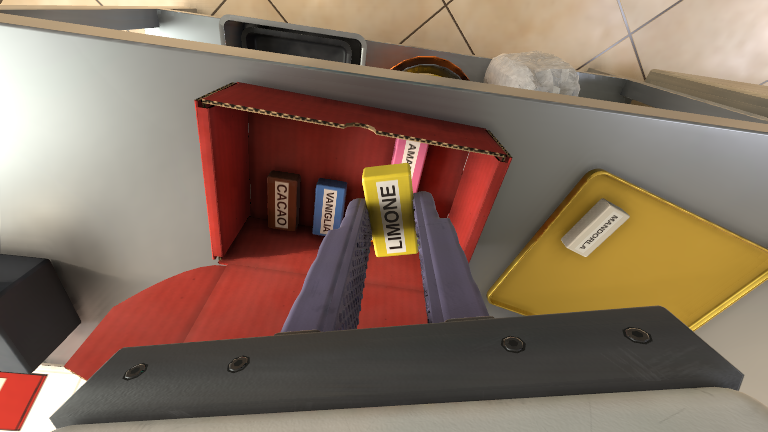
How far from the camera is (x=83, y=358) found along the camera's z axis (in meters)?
0.211

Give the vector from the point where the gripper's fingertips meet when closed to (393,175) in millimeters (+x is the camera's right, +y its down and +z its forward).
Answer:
(0, -21, -22)

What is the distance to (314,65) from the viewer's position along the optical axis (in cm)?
28.1

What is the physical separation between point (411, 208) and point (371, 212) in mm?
24

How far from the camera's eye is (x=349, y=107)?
27.0 centimetres

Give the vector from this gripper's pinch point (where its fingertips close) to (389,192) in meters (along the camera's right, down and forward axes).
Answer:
(-0.002, -0.012, -0.017)

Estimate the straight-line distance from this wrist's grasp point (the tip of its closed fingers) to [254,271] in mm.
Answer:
152

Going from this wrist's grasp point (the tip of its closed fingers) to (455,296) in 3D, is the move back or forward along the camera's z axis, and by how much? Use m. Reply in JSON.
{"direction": "back", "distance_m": 0.106}

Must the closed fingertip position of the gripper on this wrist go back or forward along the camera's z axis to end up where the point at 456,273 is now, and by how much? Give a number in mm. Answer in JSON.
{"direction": "back", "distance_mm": 94}

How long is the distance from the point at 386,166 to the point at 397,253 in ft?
0.186

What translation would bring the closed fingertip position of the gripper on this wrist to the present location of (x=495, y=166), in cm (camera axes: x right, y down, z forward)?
(7.6, -3.4, 3.5)

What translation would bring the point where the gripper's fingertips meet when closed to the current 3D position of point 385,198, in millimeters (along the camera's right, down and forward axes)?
(-4, -8, -15)

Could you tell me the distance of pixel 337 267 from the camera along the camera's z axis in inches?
5.02

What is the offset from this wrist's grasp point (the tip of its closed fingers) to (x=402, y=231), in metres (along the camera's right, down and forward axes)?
(0.006, 0.011, -0.003)

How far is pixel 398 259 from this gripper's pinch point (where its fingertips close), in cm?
13.5

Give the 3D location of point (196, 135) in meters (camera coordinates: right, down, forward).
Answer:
(-0.171, -0.073, 0.304)

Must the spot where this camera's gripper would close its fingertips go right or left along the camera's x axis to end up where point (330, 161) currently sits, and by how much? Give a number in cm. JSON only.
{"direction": "left", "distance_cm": 5.5}

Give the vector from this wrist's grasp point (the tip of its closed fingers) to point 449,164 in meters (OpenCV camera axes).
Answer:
(0.056, -0.047, 0.105)

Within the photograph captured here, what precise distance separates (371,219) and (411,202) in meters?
0.026

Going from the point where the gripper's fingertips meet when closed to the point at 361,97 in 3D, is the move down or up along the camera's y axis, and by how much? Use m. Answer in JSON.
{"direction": "up", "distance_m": 0.099}
